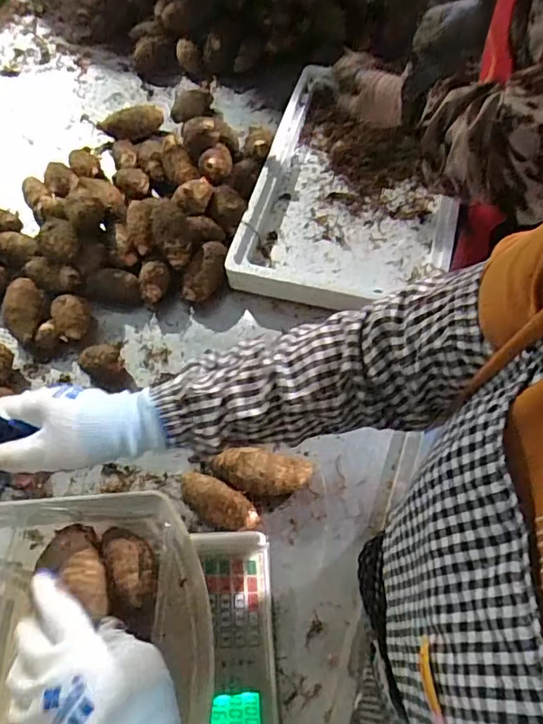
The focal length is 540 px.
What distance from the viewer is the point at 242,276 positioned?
75.8cm

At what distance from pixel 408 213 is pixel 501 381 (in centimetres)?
55.8

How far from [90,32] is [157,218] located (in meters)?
0.757

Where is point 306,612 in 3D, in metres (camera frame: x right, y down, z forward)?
(0.036, 0.264, 0.573)

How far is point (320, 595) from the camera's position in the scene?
22.82 inches

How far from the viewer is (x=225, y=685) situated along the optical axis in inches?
19.62

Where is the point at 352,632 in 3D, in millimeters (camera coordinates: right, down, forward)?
(84, 279, 562)

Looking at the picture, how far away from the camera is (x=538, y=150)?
1.759ft

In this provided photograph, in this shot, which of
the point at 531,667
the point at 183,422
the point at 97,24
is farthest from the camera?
the point at 97,24

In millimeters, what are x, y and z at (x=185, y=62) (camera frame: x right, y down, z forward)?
(-167, -580, 1054)

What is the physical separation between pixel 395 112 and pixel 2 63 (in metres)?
0.903

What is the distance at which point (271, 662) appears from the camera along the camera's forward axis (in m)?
0.535

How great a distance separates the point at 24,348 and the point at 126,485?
269 mm

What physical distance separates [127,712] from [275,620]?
259 millimetres

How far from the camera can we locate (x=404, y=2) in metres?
1.077

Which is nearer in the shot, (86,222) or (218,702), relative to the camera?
(218,702)

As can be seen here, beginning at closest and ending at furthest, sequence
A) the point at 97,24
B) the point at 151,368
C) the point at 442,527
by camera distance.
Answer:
the point at 442,527 < the point at 151,368 < the point at 97,24

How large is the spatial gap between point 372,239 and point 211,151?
27.5cm

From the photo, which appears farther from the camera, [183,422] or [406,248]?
[406,248]

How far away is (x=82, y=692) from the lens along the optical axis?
1.120 feet

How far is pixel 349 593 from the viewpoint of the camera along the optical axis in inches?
22.80

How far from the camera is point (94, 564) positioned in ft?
1.422

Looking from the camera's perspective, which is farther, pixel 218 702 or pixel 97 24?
pixel 97 24
